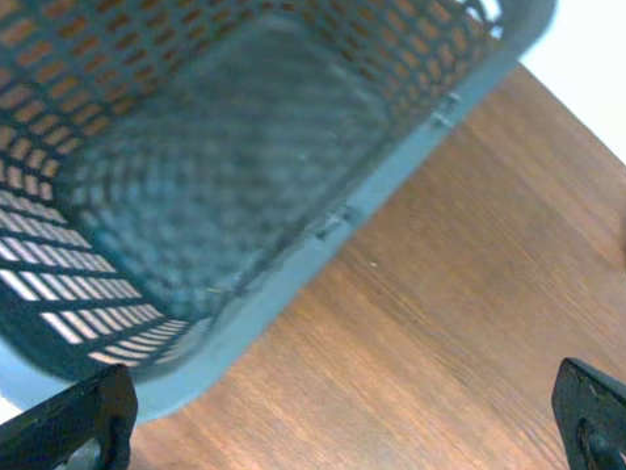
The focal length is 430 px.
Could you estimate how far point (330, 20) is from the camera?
1.692 feet

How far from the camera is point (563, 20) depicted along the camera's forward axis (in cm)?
53.4

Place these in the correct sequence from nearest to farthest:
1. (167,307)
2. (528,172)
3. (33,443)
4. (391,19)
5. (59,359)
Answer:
(33,443) → (59,359) → (391,19) → (167,307) → (528,172)

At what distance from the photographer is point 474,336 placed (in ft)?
1.724

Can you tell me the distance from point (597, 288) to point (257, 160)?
1.609ft

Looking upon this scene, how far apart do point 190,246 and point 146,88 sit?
186 millimetres

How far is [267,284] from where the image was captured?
0.234 meters

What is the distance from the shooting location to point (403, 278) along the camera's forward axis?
1.737 feet

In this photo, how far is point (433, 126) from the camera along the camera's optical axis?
25.6cm

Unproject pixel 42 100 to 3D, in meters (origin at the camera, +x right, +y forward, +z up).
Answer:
(-0.237, 0.393, 0.119)

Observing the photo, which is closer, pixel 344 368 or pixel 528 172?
pixel 344 368

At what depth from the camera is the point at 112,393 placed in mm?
90

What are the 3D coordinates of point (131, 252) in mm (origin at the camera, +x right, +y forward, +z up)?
(-195, 477, -19)

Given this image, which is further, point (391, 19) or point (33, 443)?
point (391, 19)

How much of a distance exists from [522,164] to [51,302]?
1.880 ft

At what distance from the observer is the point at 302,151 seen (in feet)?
1.712

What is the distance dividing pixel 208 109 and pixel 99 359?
0.344 m

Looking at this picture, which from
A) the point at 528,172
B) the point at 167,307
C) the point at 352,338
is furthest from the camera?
the point at 528,172

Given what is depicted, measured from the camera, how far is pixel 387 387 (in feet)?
1.642

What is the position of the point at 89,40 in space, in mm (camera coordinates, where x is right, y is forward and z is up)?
(-191, 381, 168)

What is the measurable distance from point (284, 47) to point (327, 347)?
377 mm

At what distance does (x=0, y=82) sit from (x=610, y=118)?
709 mm
